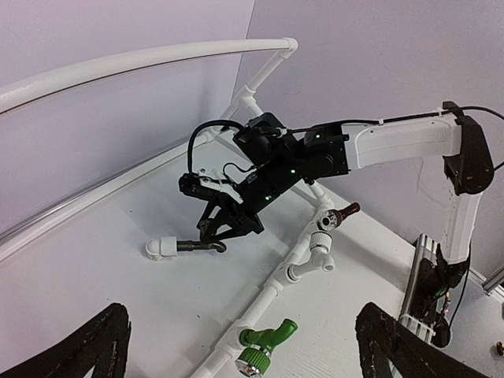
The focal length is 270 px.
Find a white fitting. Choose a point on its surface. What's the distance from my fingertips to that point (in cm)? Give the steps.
Where the fingertips would meet: at (245, 320), depth ≈ 9.4 cm
White fitting: at (163, 247), depth ≈ 45.3 cm
Forward = object depth − fingertip depth = 45.3 − 9.4 = 35.9 cm
Right of the fingertips ≈ -14.5 cm
Down from the fingertips ≈ 6.0 cm
Total distance = √(forward² + right² + down²) = √(35.9² + (-14.5)² + 6.0²) = 39.2 cm
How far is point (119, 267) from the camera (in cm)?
44.3
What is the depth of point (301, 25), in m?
0.642
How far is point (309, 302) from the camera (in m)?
0.476
